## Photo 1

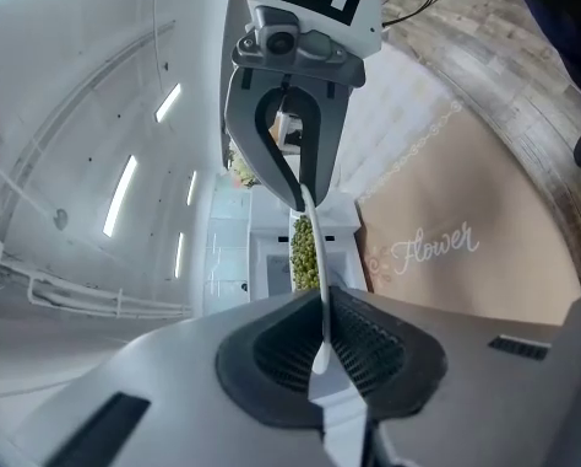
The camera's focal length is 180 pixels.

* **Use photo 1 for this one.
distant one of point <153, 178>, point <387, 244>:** Point <153, 178>
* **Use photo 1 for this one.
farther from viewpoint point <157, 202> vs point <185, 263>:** Point <185, 263>
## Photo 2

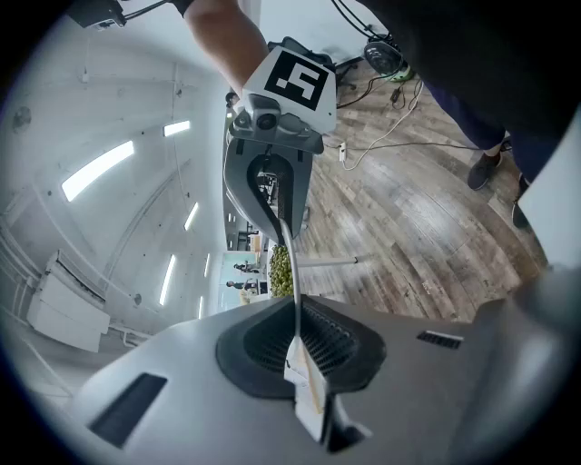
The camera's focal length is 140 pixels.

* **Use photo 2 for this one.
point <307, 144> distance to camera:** 0.14 metres
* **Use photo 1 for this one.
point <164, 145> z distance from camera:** 4.07 metres
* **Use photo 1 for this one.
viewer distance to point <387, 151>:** 0.31 metres
